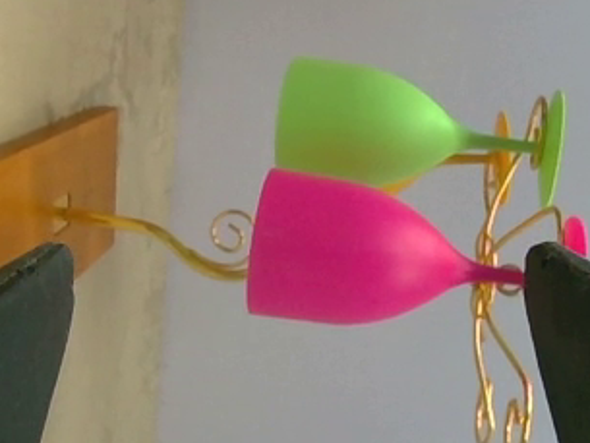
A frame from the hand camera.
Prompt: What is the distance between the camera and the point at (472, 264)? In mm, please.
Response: About 409 mm

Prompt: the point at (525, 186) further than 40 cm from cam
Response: Yes

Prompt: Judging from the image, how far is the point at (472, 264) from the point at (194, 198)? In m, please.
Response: About 0.54 m

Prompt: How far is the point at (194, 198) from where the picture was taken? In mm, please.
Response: About 897 mm

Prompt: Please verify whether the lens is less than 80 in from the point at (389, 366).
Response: Yes

